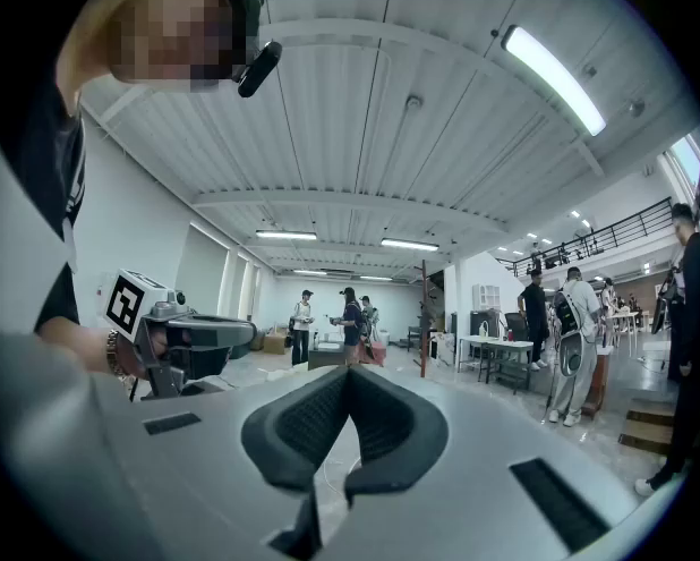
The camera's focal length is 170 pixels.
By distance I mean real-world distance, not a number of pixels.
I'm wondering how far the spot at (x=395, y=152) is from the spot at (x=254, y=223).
9.6 feet
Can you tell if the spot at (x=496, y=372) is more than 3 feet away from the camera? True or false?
true
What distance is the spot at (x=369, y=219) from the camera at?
9.7 feet
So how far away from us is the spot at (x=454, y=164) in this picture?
5.0 feet
